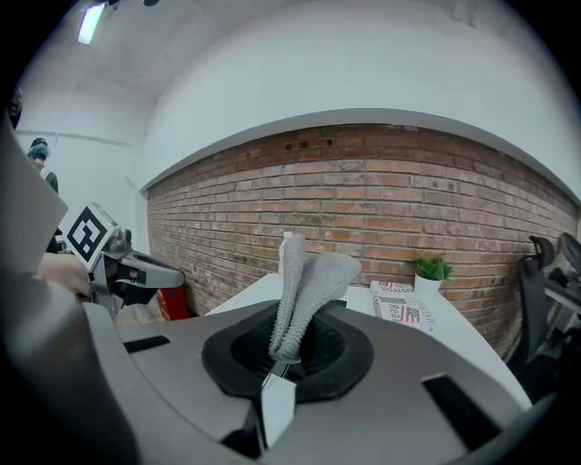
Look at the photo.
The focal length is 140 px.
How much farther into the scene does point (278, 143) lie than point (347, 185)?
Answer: 0.096 m
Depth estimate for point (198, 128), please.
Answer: 0.652 m
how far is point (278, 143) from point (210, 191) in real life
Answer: 0.557 m
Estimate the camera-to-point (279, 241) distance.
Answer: 0.661 m
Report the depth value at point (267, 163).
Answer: 0.654 m
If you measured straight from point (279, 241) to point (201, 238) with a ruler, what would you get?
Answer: 0.645 m
